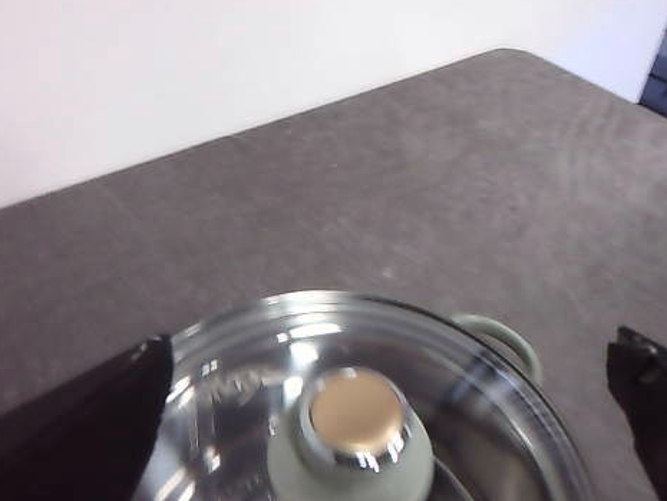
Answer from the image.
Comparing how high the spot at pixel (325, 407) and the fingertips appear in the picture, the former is lower.
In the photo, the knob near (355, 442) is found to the left of the gripper.
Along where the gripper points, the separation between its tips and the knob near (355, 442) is 10.3 cm.
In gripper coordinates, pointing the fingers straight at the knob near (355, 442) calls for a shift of 1.6 cm left and 10.7 cm down.
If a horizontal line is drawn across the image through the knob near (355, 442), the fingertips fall above it.
